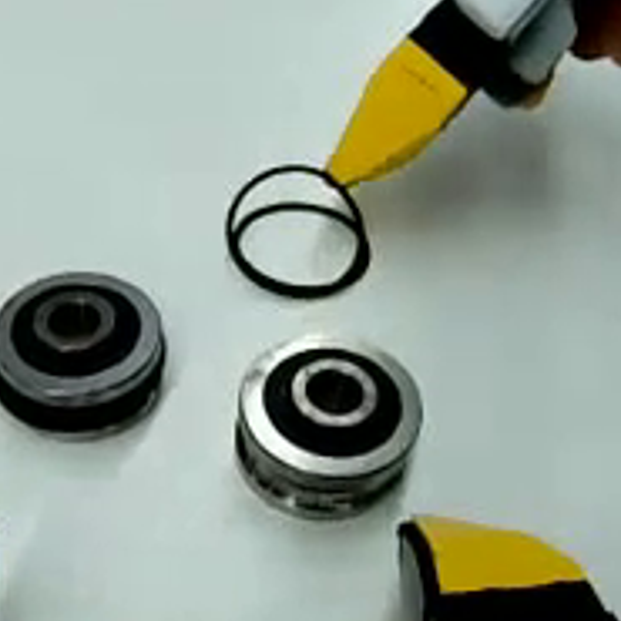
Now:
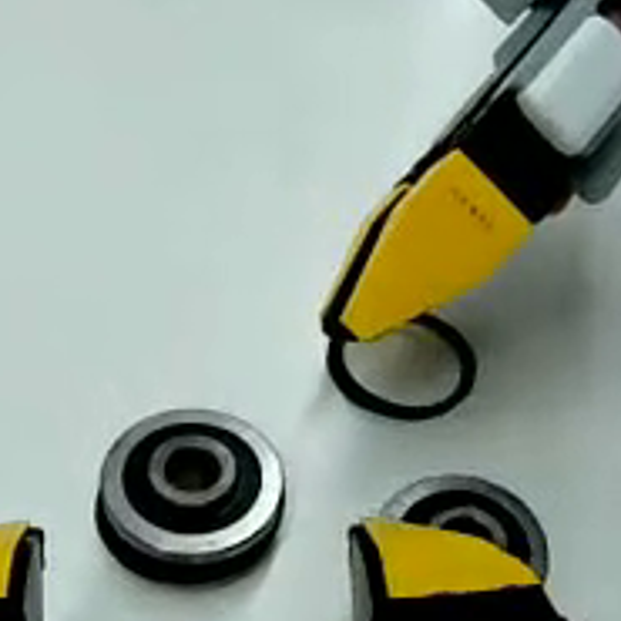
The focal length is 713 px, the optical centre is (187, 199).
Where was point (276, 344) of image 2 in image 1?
[191, 233]
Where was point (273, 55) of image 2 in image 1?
out of view
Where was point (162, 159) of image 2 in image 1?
[96, 79]
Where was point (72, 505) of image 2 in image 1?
out of view
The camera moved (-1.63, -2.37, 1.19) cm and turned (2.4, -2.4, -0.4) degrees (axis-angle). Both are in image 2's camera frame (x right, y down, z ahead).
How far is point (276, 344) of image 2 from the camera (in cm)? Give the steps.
Match in image 1: (191, 233)
Lens distortion: small
Without the rotation = (191, 233) rotated by (-2.4, 2.4, 0.4) degrees = (221, 263)
Shift in y = 263 − 344 = -81 px
Pixels from centre = 263 − 199 = 64 px
Depth = (focal length × move down − pixels from centre × move ahead) ÷ shift = (713 × (-2.37) − 64 × 1.19) ÷ (-81) = (-1689.81 − 76.16) ÷ (-81) = -1765.97 ÷ (-81) = 21.8 cm
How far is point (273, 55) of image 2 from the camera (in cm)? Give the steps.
Match in image 1: out of view, so can't triangulate
Depth by eye ≈ 40.3 cm
